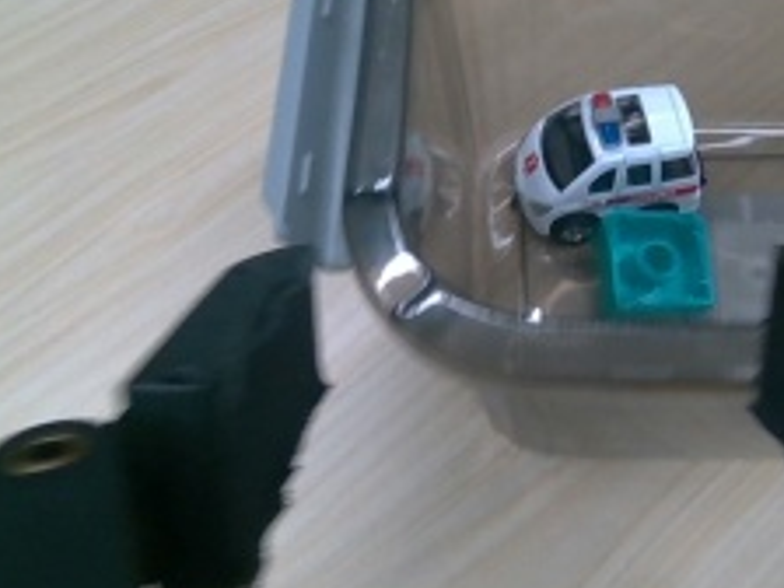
The toy car: how wide? [mm] Leave out the unit.
39
Roughly how long would you say the toy car is? [mm] Leave out the unit.
63
